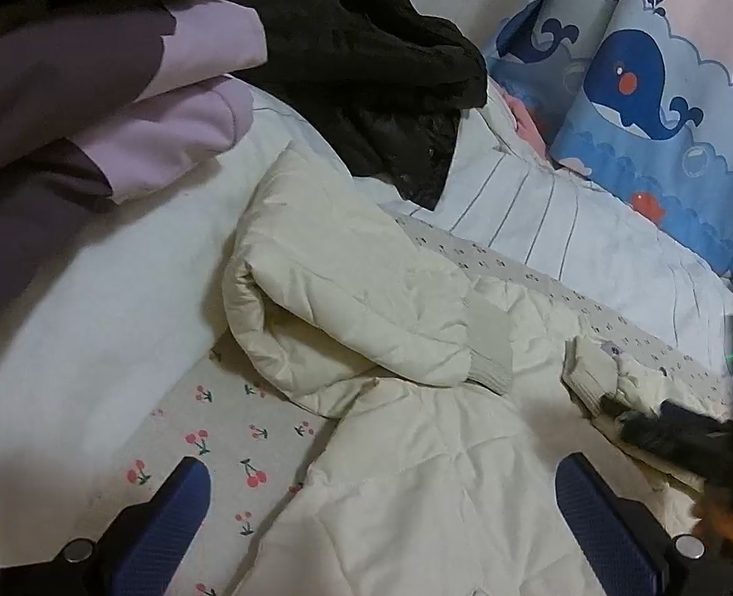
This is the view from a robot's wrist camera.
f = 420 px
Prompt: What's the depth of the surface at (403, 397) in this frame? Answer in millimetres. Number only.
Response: 270

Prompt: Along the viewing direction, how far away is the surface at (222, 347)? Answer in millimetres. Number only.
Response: 265

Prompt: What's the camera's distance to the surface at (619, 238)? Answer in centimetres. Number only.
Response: 69.2

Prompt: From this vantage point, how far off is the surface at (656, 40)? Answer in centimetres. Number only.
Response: 63.0

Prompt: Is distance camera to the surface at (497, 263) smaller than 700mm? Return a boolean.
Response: True

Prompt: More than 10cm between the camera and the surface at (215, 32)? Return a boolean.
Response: True

